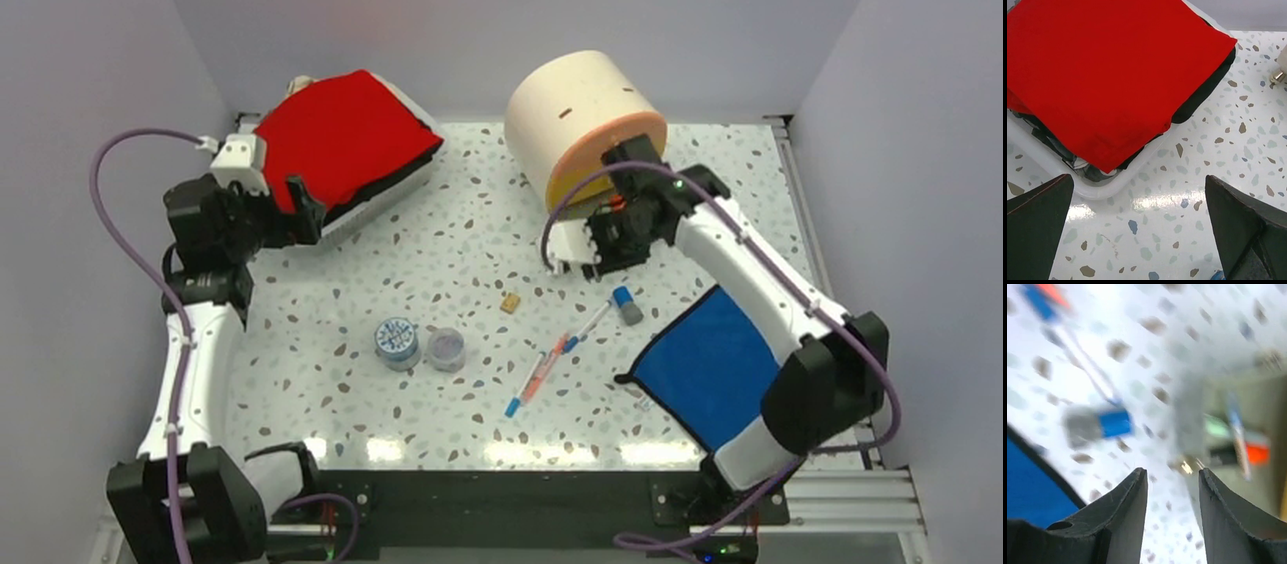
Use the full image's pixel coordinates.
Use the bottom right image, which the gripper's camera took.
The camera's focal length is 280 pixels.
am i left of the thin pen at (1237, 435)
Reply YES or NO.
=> YES
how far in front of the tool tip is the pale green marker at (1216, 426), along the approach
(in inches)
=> 5.2 in
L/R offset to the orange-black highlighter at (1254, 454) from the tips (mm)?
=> Right: 100 mm
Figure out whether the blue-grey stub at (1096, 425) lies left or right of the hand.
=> Left
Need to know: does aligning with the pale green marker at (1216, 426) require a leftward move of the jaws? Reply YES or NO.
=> NO
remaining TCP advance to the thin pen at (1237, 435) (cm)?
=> 11.5 cm
